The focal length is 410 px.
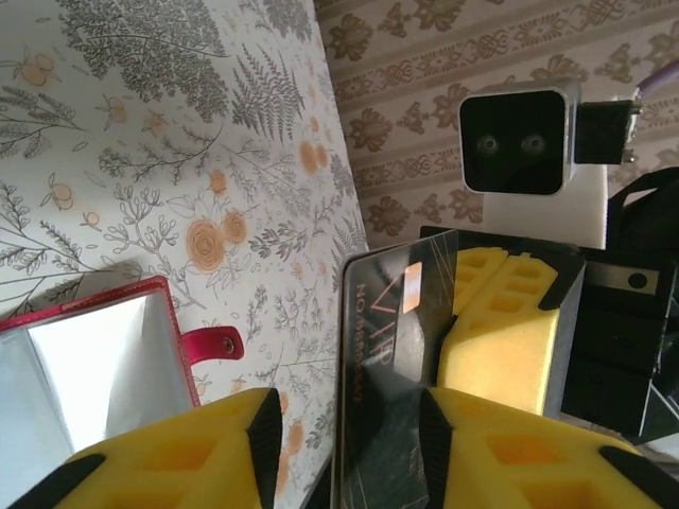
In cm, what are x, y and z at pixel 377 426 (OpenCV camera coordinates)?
(0.8, 4.0, 9.6)

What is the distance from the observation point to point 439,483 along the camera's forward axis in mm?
81

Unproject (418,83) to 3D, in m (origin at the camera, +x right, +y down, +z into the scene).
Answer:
(0.112, -0.257, 0.614)

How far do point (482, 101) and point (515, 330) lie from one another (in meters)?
0.094

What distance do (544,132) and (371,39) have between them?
545 millimetres

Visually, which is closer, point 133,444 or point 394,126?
point 133,444

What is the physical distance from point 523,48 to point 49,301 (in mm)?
607

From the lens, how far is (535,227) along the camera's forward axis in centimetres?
18.3

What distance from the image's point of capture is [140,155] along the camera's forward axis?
264 mm

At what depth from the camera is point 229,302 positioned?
325 millimetres

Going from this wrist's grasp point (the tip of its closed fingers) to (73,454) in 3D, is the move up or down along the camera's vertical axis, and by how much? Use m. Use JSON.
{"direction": "down", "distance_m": 0.059}

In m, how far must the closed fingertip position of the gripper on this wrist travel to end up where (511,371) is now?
0.051

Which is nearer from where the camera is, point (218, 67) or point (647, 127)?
point (218, 67)

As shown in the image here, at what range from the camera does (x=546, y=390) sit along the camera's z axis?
0.120 m

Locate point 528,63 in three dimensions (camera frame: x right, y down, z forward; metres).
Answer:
(0.253, -0.262, 0.557)

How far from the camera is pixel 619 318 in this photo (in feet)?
0.517

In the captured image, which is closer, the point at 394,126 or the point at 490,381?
the point at 490,381

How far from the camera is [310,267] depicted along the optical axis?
0.456 metres

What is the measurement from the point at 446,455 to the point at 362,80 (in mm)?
645

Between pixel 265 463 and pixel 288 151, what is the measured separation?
39.6cm

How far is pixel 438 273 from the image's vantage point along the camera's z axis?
0.351 feet

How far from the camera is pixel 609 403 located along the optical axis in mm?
158

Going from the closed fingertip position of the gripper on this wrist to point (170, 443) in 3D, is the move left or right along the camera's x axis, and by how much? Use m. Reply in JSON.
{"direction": "left", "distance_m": 0.032}

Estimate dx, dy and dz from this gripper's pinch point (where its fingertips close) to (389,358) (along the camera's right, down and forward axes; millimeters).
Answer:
(9, -10, 2)

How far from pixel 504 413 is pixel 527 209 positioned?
0.129 metres

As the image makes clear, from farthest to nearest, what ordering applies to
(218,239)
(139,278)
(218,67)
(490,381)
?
(218,67), (218,239), (139,278), (490,381)

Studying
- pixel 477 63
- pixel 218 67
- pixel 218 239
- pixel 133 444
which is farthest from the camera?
pixel 477 63
